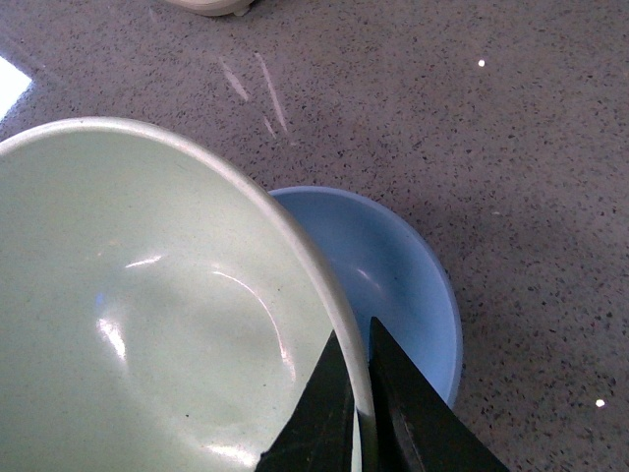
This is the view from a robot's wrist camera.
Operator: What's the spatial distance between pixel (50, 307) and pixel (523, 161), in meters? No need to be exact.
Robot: 0.24 meters
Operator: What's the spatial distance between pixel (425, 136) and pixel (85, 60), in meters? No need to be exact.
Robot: 0.29 meters
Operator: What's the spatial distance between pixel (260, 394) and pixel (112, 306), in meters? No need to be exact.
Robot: 0.06 meters
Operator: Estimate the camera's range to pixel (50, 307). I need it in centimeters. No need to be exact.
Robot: 14 centimeters
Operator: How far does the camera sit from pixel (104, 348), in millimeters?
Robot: 142 millimeters
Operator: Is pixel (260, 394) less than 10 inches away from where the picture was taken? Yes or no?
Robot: yes
